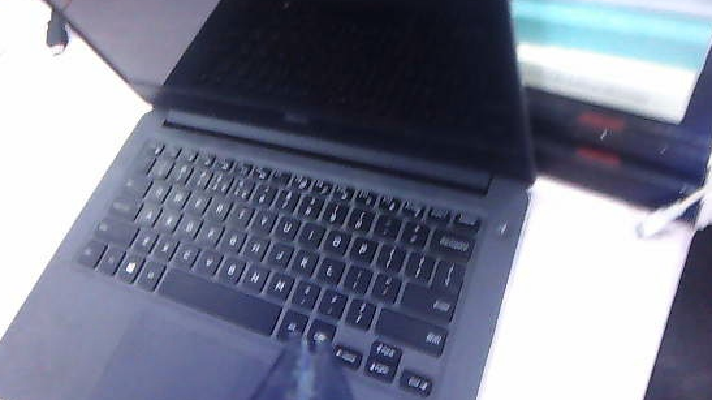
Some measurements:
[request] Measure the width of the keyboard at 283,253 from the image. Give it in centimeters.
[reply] 10.6 cm
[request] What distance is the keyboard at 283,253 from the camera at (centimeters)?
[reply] 38.0 cm
